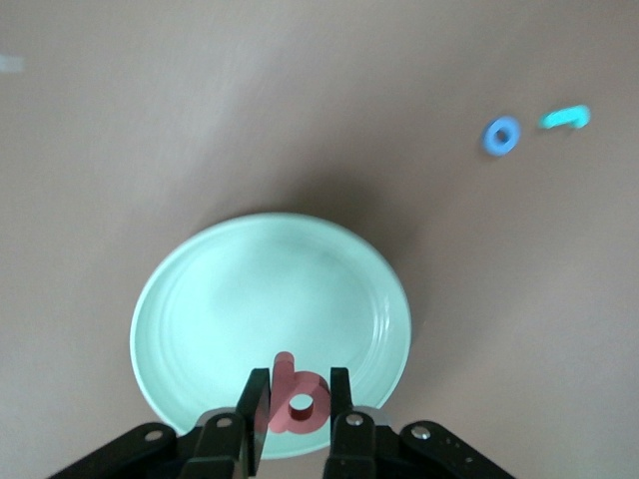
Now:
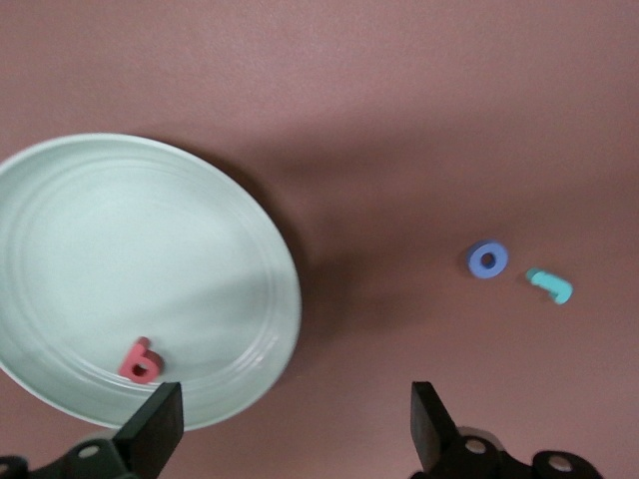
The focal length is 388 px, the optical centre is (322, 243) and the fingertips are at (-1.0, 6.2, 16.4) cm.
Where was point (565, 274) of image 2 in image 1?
[572, 101]
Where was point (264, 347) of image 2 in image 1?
[384, 314]
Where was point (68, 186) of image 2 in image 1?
[178, 300]
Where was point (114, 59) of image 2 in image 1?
[148, 195]
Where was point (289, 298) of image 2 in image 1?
[377, 267]
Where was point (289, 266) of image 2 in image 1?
[363, 248]
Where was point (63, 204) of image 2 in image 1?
[182, 314]
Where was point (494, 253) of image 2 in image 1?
[504, 127]
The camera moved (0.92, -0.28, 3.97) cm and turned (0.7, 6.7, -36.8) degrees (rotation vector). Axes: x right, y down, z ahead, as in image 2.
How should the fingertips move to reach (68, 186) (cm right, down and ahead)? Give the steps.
In image 1: (178, 300)
Lens distortion: small
With the camera's turn undone = (178, 300) rotated by (-0.7, -6.7, 36.8) degrees = (119, 190)
Disparity in x = 119 − 68 = 51 px
Pixels from centre = 119 − 322 = -203 px
Depth = (focal length × move right − pixels from centre × move ahead) / disparity = (388 × 0.92 − (-203) × 3.97) / 51 = (356.96 − (-805.91)) / 51 = 1162.87 / 51 = 22.8 cm
Right of the camera ≈ -15.1 cm
Down from the camera ≈ -3.4 cm
From the fingertips = (right, down, depth) − fingertips = (-15.1, -3.4, 22.8) − (-1.0, 6.2, 16.4) = (-14.1, -9.6, 6.4) cm
Would closing now pinch that exact spot? no
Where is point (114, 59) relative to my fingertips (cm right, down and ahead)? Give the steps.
In image 1: (148, 195)
Lens distortion: small
With the camera's turn undone = (148, 195) rotated by (-0.7, -6.7, 36.8) degrees = (161, 83)
Disparity in x = 161 − 114 = 47 px
Pixels from centre = 161 − 322 = -161 px
Depth = (focal length × move right − pixels from centre × move ahead) / disparity = (388 × 0.92 − (-161) × 3.97) / 47 = (356.96 − (-639.17)) / 47 = 996.13 / 47 = 21.2 cm
Right of the camera ≈ -11.5 cm
Down from the camera ≈ -10.2 cm
From the fingertips = (right, down, depth) − fingertips = (-11.5, -10.2, 21.2) − (-1.0, 6.2, 16.4) = (-10.5, -16.4, 4.8) cm
Would closing now pinch that exact spot? no
